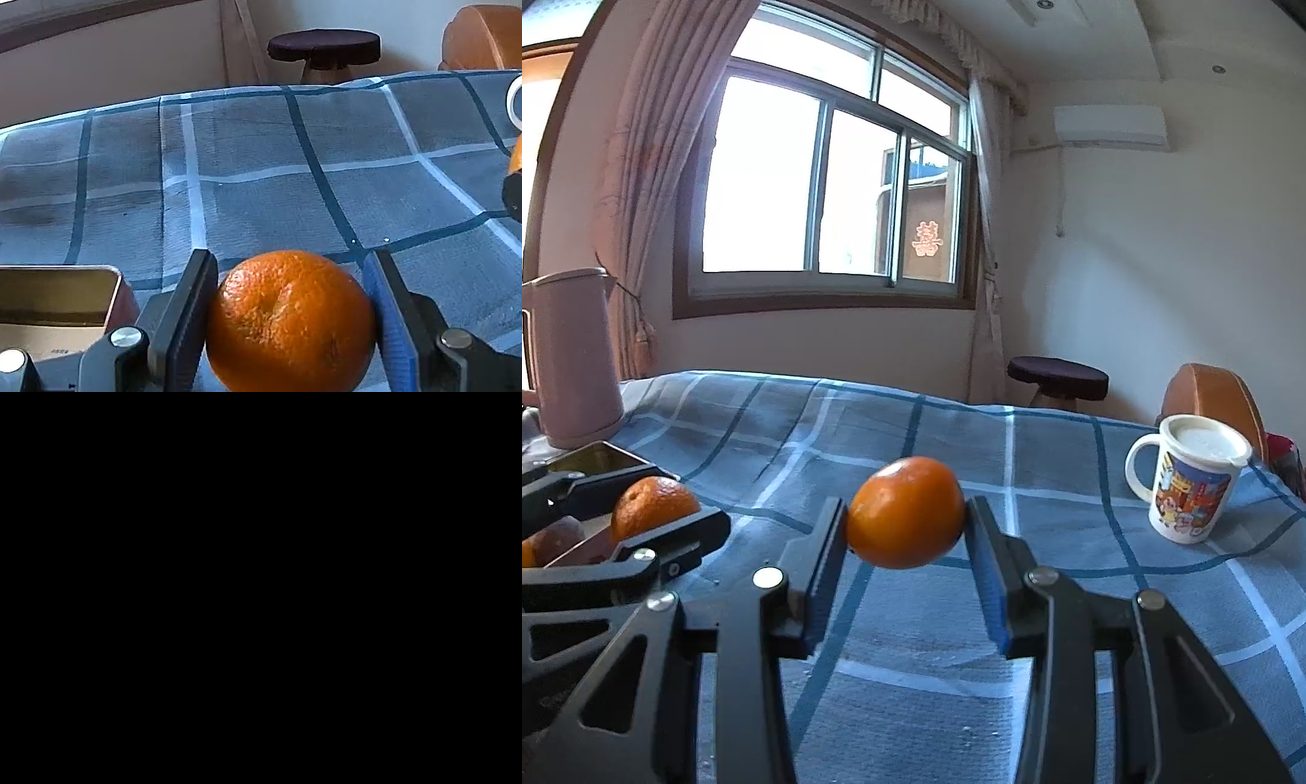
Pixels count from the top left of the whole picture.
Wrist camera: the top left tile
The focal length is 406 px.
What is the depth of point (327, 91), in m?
0.415
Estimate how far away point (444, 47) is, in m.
1.970
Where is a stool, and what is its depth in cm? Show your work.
Location: (323, 47)
Edges: (270, 56), (379, 56)
Span in the image = 379 − 270 = 109 px
Real span ≈ 58.5 cm
Distance = focal length × real span / span in the image = 406 × 58.5 / 109 = 217.9 cm
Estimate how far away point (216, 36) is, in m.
2.358
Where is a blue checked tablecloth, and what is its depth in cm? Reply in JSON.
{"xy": [257, 176], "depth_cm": 34.3}
